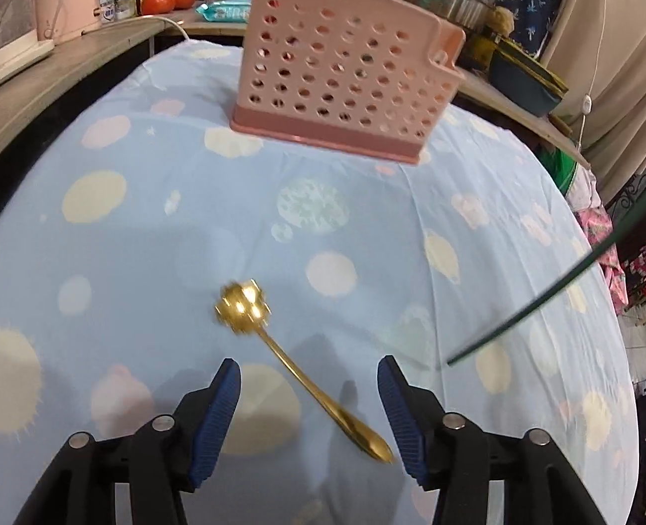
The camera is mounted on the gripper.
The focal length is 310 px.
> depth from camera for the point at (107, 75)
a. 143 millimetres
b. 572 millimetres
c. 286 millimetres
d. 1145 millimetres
c.
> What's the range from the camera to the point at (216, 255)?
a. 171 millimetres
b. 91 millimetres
a.
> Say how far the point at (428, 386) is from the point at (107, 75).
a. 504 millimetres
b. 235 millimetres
a.
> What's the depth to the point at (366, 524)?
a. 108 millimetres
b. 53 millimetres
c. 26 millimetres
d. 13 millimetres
a.
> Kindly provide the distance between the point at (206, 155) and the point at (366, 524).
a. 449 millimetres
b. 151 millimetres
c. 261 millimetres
c.
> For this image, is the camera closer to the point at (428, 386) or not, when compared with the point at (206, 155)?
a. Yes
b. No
a.
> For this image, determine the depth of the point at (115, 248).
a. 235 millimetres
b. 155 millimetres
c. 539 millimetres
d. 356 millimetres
b.
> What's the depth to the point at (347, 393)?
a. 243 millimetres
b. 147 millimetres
b.
